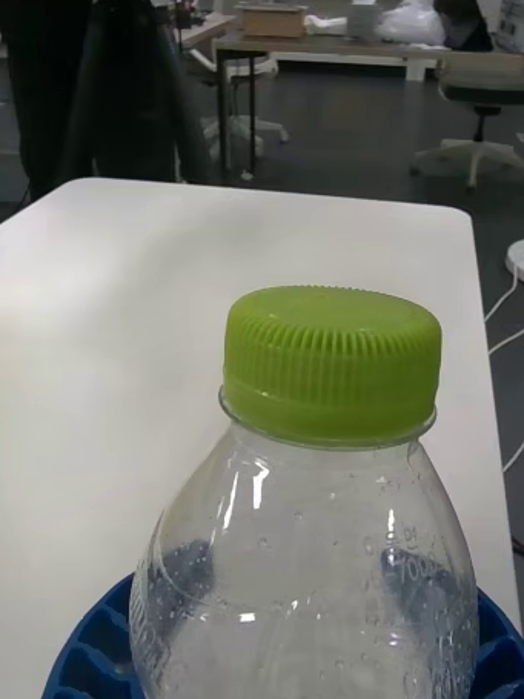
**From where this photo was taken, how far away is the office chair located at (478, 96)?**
2.963m

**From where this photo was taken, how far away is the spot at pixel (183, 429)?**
0.460m

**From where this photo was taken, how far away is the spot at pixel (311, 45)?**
2.457m

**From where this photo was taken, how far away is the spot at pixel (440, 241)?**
0.751m

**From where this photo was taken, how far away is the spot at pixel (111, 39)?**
1.309m

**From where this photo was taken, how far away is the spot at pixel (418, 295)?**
0.635m

